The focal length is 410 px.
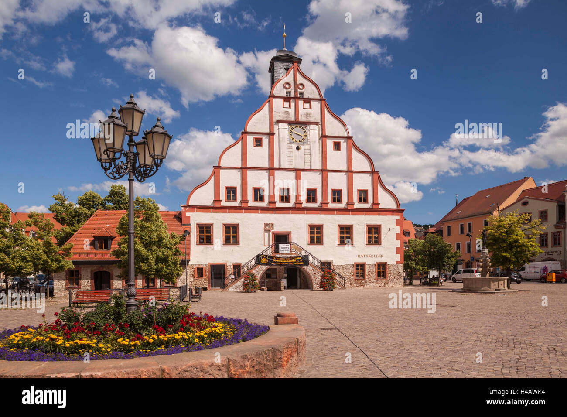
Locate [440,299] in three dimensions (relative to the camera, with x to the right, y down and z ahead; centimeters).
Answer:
(842, 491, 2186)

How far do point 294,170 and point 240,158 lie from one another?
4652mm

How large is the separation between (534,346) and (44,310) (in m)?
19.7

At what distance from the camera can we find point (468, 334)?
10781mm

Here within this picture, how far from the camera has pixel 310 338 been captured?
34.1 feet

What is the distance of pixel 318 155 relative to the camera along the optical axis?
114ft

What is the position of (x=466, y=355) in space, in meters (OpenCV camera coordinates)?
(3.69, 2.98, 8.23)

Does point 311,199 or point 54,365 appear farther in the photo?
point 311,199

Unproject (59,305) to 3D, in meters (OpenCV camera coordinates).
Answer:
(-11.90, 5.18, 21.62)

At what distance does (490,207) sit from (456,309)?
4416 cm

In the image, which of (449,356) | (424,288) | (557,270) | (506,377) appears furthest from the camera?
(557,270)

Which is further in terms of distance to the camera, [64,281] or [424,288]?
[424,288]

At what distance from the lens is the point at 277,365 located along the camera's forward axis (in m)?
6.32

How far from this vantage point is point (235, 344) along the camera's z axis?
649cm

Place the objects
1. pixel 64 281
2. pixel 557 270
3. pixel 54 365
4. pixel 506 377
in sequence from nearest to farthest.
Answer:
pixel 54 365
pixel 506 377
pixel 64 281
pixel 557 270

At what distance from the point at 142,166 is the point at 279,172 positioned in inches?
993

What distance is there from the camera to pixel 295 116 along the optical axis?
1378 inches

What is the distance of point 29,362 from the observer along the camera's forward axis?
5473 mm

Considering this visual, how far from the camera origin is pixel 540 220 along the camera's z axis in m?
39.1

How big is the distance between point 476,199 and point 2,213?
59537mm

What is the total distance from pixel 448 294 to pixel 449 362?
19838mm

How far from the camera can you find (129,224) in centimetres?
814

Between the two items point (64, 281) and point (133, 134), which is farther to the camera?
point (64, 281)
